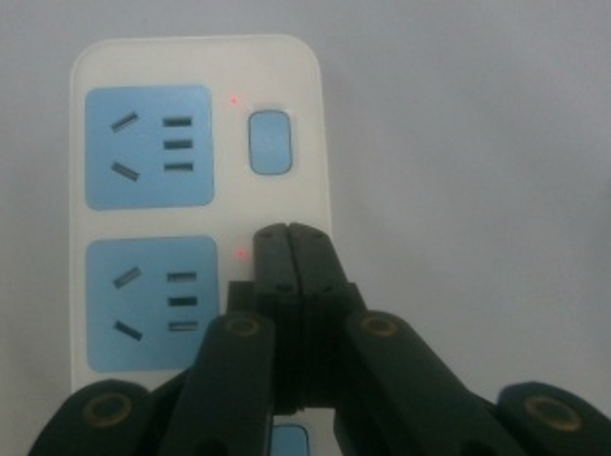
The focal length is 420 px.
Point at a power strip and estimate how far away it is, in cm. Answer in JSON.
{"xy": [197, 152], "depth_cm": 11.4}
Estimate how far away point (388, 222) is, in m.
0.14
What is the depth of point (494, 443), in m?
0.05
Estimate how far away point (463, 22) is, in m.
0.15
